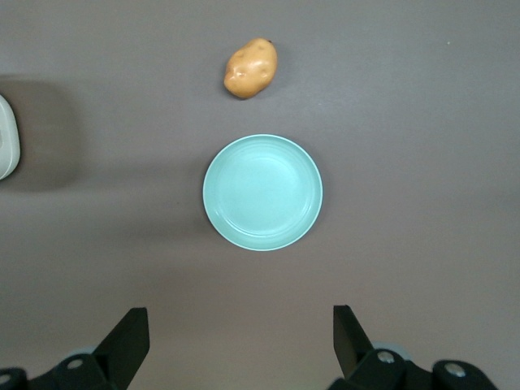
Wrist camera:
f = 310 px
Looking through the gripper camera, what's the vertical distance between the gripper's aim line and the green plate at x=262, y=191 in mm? 13 up
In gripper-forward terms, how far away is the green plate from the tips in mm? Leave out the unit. 375
